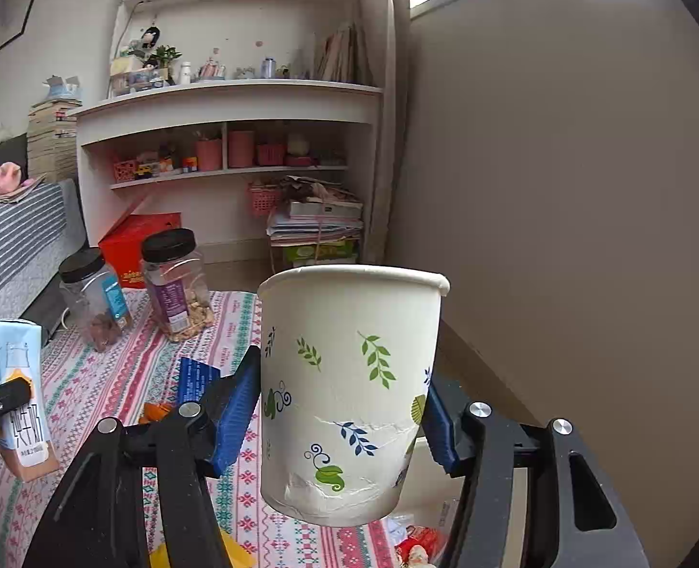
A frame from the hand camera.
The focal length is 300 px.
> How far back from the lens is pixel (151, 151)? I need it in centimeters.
85.7 cm
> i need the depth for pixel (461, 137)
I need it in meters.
0.689 m
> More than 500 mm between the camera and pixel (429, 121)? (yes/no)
yes
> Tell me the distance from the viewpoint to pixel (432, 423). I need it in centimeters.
8.6 cm
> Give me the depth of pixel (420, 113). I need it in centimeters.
82.8 cm
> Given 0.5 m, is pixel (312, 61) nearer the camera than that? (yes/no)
no
